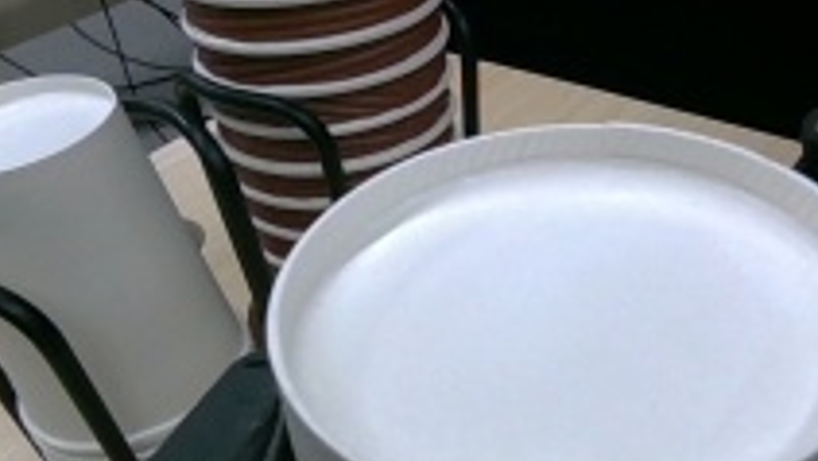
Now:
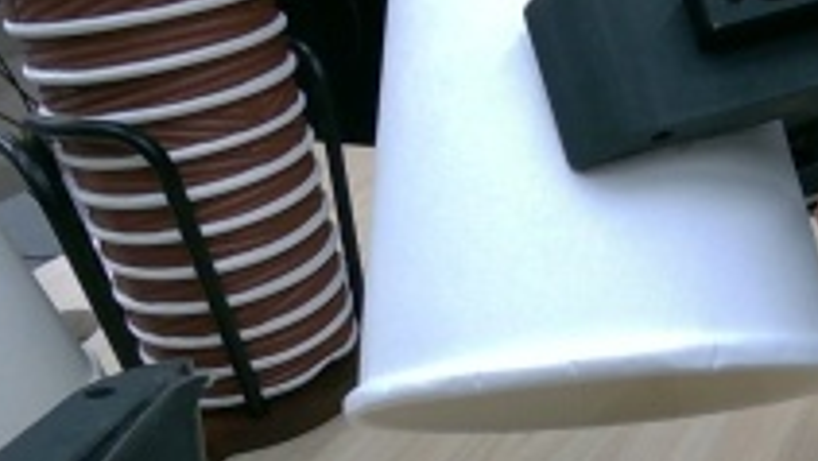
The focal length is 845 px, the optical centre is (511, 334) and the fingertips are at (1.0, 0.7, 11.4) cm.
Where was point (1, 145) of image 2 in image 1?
[170, 114]
